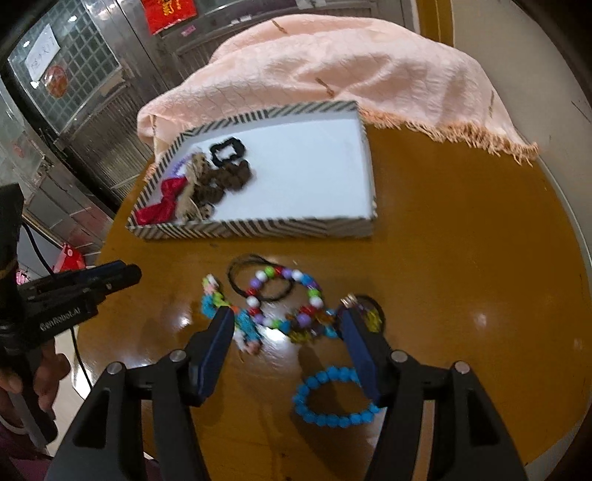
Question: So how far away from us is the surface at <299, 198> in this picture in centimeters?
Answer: 25.6

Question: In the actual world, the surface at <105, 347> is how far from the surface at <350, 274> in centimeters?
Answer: 34.6

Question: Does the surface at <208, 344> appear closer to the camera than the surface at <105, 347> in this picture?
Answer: Yes.

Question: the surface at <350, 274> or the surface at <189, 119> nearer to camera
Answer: surface at <350, 274>

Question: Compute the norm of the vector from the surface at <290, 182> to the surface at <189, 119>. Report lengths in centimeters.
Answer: 31.9

